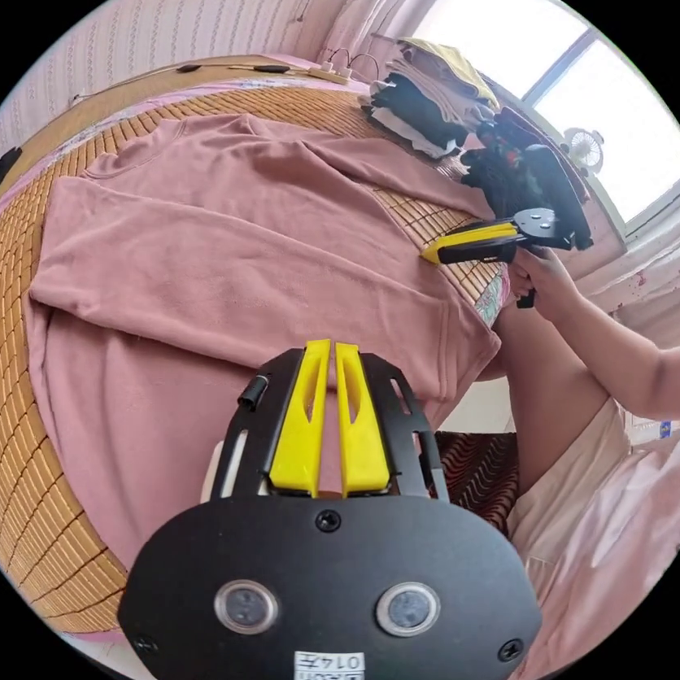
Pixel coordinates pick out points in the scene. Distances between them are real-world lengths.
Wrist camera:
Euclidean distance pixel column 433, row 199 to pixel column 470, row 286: 21.6cm
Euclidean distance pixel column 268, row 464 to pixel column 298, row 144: 40.9cm
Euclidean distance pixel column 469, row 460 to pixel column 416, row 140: 83.1cm
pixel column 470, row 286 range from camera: 34.8cm
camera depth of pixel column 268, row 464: 6.3cm
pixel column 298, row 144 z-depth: 27.9cm
